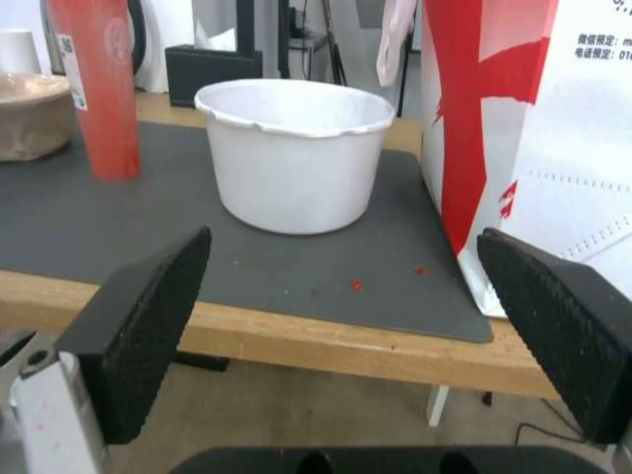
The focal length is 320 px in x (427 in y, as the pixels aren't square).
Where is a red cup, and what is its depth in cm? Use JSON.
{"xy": [95, 85], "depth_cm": 36.5}
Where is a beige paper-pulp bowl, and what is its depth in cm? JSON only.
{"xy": [29, 114], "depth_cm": 40.5}
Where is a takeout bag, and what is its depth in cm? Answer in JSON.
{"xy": [533, 132], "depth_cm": 20.4}
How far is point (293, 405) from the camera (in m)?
1.148
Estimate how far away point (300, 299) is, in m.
0.265
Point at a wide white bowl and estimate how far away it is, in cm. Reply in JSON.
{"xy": [297, 155], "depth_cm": 29.0}
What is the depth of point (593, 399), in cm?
7.7
